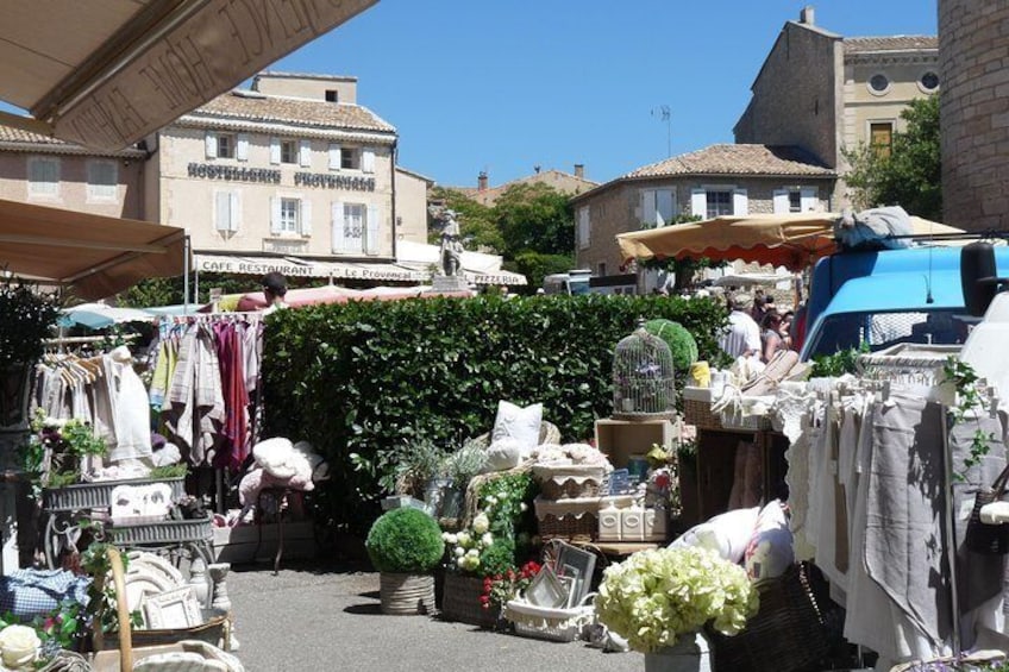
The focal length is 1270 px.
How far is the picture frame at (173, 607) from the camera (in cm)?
595.3
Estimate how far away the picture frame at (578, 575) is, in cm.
812.5
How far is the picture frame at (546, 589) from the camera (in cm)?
812.5
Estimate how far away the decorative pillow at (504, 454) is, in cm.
939.1
